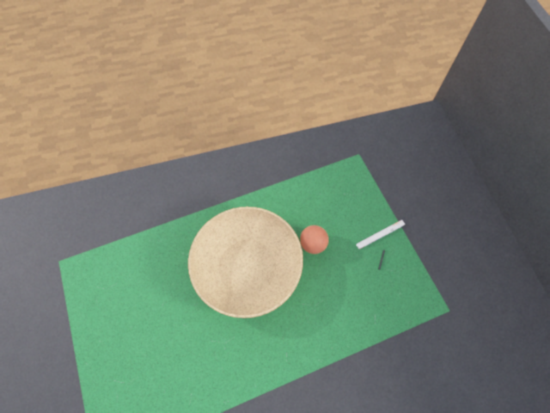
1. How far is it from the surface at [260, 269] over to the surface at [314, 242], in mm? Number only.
124
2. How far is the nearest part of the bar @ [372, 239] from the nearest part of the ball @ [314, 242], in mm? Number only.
65
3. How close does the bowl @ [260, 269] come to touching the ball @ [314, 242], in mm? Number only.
11
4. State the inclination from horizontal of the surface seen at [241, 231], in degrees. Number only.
30
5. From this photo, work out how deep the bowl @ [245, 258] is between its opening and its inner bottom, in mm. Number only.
52
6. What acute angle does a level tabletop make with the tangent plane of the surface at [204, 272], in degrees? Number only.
37
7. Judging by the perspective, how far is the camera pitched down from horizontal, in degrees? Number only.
65
